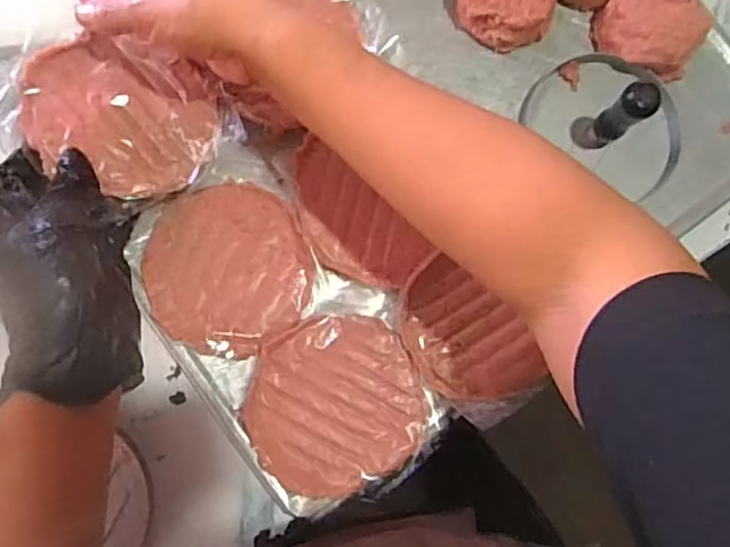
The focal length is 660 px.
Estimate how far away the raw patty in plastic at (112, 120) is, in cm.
40.1
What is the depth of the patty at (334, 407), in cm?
41.8
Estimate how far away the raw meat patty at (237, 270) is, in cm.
41.9
